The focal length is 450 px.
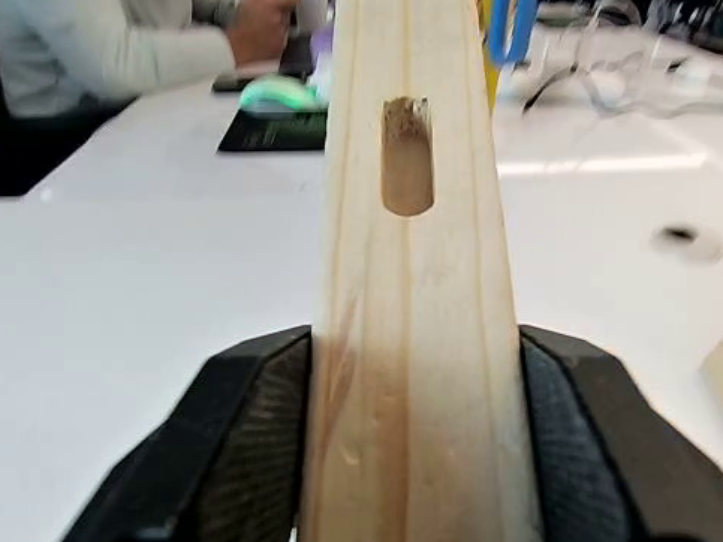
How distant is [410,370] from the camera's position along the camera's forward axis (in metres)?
0.08

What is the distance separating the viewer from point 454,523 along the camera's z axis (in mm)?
70

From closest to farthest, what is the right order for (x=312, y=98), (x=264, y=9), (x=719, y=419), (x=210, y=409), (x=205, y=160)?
(x=210, y=409), (x=719, y=419), (x=205, y=160), (x=312, y=98), (x=264, y=9)

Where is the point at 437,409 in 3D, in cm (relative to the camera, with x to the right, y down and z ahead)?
(1.4, 2.5, 7.8)

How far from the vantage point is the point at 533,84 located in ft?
2.53

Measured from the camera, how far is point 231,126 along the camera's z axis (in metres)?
0.67

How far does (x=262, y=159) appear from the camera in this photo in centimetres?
57.4

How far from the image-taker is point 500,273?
0.296ft

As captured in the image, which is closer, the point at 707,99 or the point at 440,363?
the point at 440,363

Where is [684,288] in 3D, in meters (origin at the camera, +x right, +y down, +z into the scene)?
(0.247, 0.013, 0.323)

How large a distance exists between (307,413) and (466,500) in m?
0.03

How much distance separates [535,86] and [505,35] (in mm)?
258

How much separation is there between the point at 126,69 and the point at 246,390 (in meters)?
0.86

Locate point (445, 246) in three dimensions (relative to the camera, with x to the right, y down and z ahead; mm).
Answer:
(18, -5, 94)

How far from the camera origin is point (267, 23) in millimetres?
945

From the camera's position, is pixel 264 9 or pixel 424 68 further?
pixel 264 9

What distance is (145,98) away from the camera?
2.591 feet

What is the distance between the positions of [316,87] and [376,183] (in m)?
0.66

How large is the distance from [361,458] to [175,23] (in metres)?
1.24

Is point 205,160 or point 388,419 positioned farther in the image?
point 205,160

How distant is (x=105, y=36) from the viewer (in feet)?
2.57

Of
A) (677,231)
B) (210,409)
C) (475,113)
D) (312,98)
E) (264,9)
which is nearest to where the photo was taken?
(210,409)

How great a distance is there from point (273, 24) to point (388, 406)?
101.7cm
